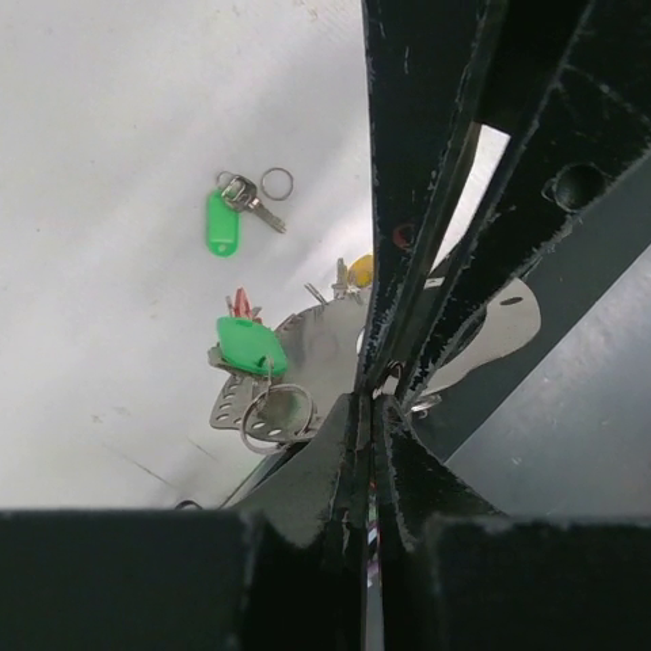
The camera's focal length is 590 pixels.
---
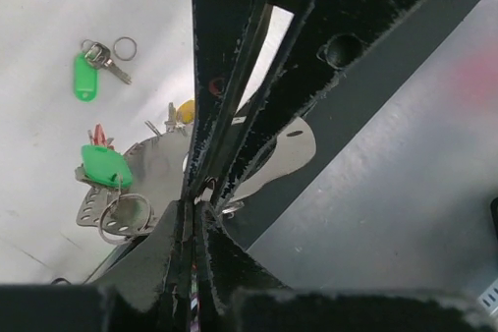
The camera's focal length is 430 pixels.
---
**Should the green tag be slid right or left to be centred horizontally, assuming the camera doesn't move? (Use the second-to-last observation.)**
Right.

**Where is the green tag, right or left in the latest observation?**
Left.

